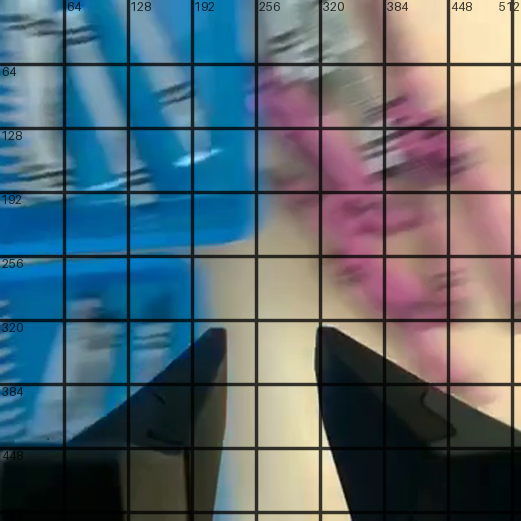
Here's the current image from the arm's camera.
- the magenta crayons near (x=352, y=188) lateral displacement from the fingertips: 3.6 cm right
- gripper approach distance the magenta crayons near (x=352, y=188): 8.3 cm
